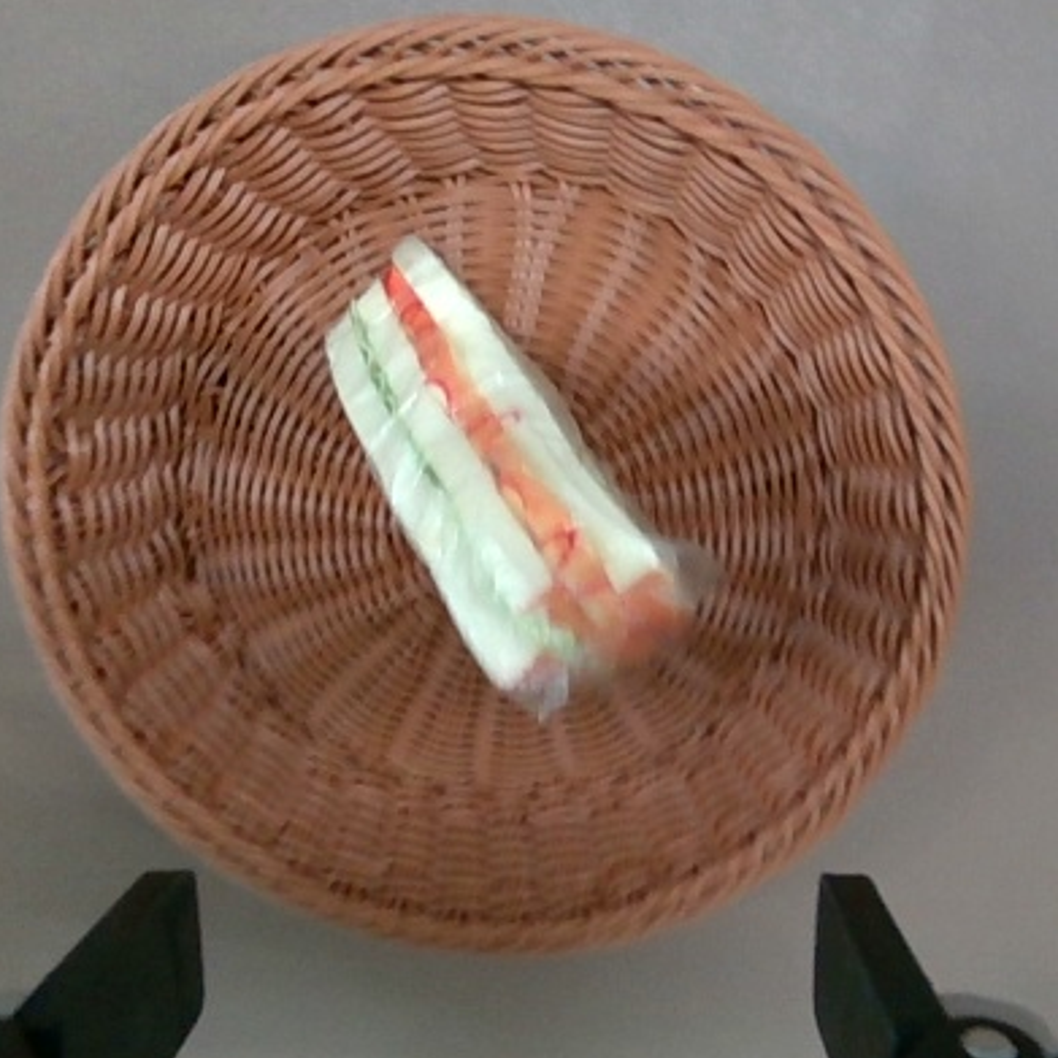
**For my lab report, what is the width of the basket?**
Roughly 28.8 cm.

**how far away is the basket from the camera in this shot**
31.2 cm.

